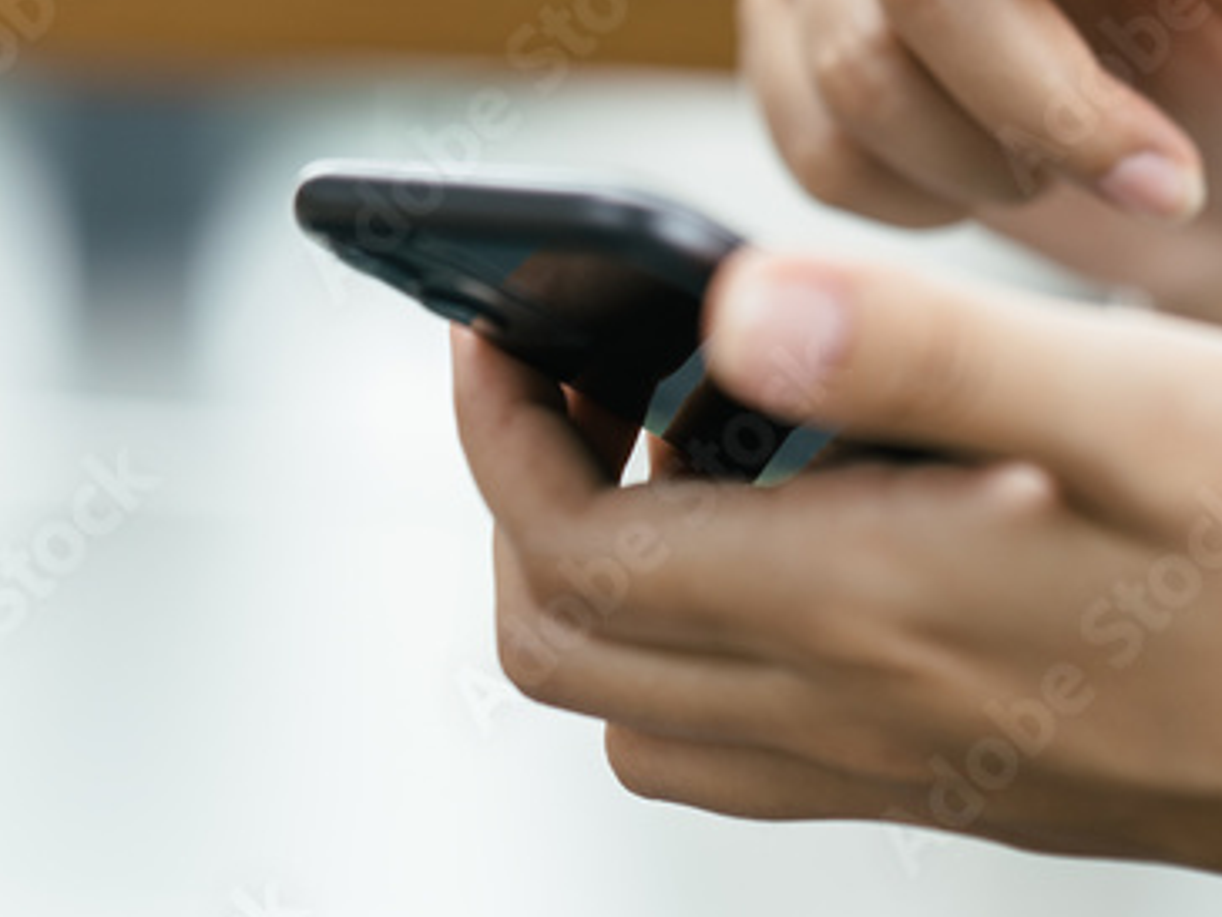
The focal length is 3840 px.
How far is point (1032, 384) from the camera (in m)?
0.485
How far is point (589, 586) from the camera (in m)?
0.523
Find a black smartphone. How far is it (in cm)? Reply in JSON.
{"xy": [569, 293], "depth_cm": 50.6}
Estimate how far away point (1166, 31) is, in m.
0.693
